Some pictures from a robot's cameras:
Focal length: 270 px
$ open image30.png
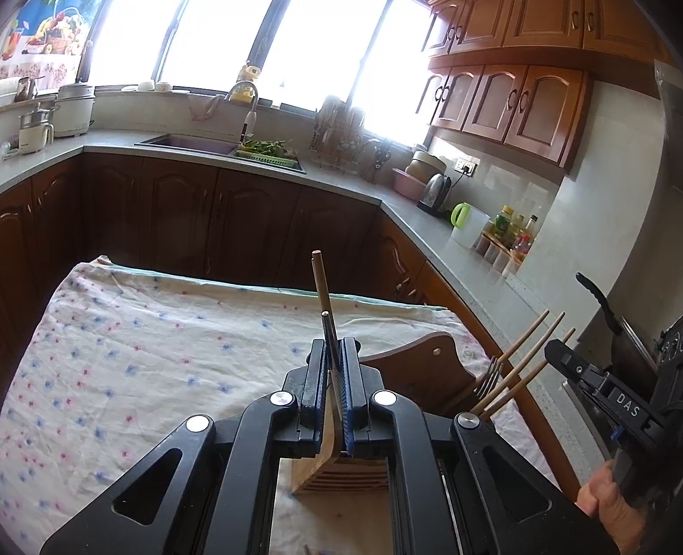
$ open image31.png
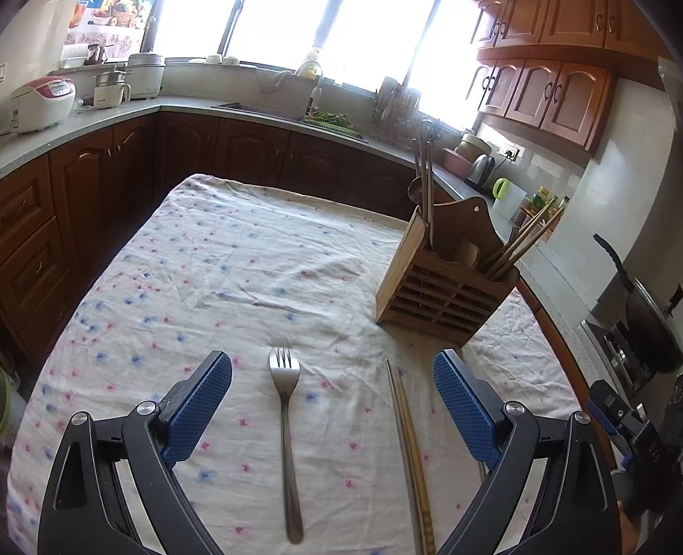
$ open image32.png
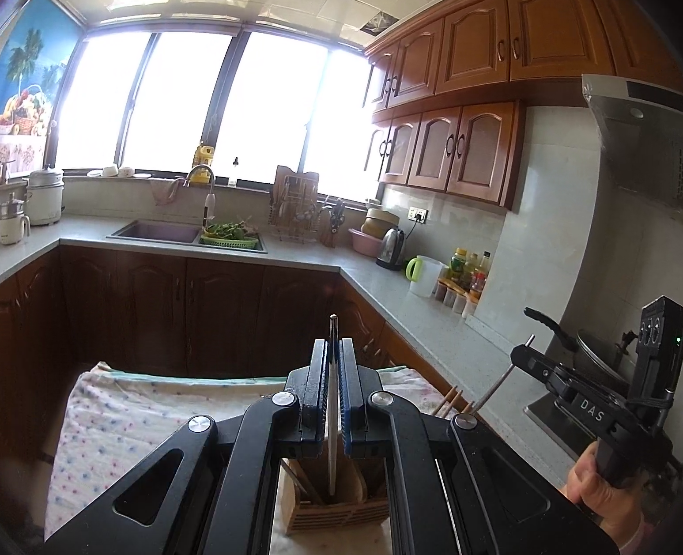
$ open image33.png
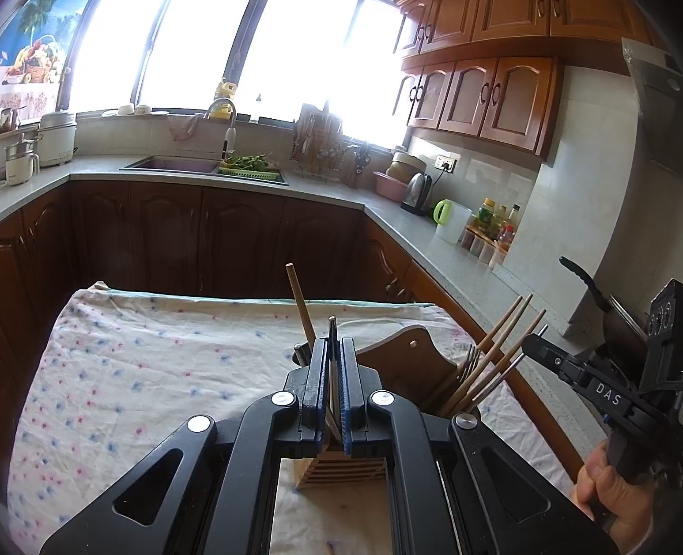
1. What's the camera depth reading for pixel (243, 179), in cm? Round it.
106
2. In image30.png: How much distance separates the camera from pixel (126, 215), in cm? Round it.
93
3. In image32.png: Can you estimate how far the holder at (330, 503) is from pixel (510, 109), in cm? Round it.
118
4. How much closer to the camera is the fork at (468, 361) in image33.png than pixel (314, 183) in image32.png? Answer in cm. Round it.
131
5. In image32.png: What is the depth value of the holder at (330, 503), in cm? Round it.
21
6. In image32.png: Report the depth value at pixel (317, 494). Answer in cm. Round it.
22
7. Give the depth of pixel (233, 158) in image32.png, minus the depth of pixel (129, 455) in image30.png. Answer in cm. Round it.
138
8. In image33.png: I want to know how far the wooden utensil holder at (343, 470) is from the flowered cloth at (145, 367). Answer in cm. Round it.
27
